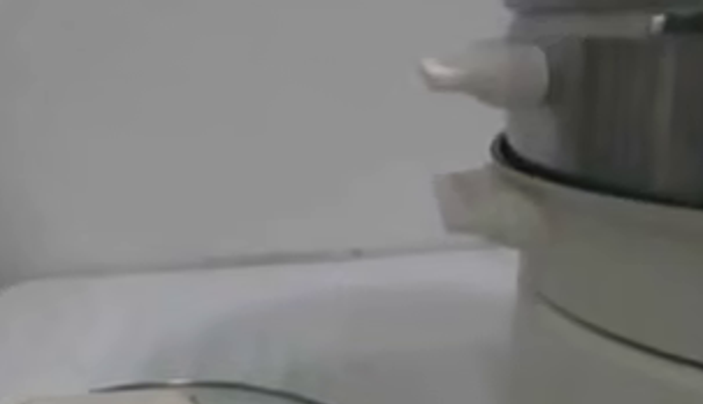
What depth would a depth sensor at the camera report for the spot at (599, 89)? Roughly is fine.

29 cm

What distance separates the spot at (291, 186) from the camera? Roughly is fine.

69 cm

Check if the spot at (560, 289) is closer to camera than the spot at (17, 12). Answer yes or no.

yes

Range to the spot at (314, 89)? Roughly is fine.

67 cm

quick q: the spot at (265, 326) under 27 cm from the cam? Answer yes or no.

no

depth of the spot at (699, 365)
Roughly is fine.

28 cm

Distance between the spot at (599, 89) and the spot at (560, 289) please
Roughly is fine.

9 cm

